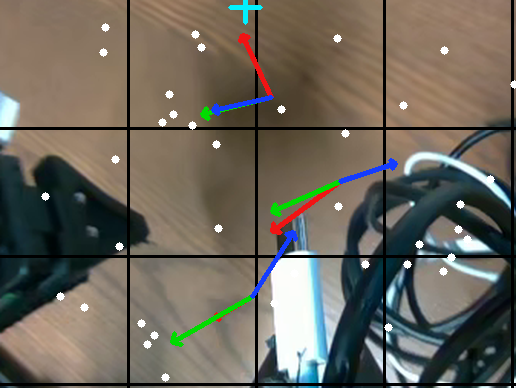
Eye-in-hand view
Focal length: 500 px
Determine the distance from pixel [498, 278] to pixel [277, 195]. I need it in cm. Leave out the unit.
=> 20.5
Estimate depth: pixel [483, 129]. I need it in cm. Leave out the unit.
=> 40.8
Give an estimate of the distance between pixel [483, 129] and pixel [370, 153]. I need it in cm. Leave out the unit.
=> 9.9
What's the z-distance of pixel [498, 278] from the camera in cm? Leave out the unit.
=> 37.7
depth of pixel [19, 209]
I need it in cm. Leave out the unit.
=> 24.9
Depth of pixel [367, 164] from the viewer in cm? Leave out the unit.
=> 44.1
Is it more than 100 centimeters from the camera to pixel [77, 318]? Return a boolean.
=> False
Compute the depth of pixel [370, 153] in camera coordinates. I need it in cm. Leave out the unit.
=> 44.2
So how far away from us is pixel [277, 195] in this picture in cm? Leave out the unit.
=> 46.7
